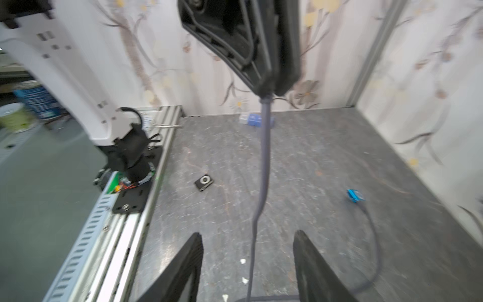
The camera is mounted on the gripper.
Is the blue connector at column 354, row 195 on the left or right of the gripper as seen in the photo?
Right
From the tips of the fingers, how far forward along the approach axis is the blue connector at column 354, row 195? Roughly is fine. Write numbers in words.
Twenty-six centimetres
